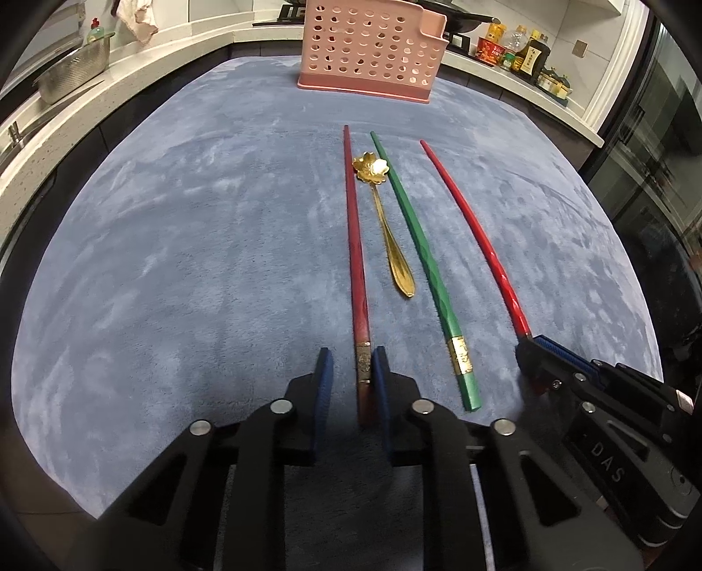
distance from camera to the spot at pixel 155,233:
0.141m.
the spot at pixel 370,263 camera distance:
0.153m.
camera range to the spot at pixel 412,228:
0.168m.
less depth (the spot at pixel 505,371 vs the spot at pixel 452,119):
The spot at pixel 505,371.
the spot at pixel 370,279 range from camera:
0.147m.
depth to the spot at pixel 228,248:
0.144m.
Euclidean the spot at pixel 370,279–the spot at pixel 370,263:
0.011m.
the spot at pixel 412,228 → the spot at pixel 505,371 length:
0.105m.
